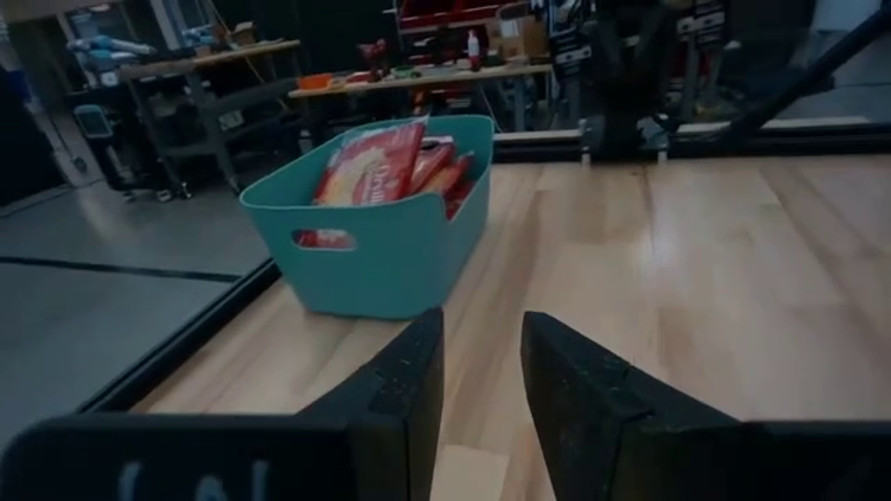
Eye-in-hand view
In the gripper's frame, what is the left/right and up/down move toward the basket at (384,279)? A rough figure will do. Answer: You'd move 6 cm left and 9 cm down.
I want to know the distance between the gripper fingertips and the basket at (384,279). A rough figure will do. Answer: Something like 27 cm.
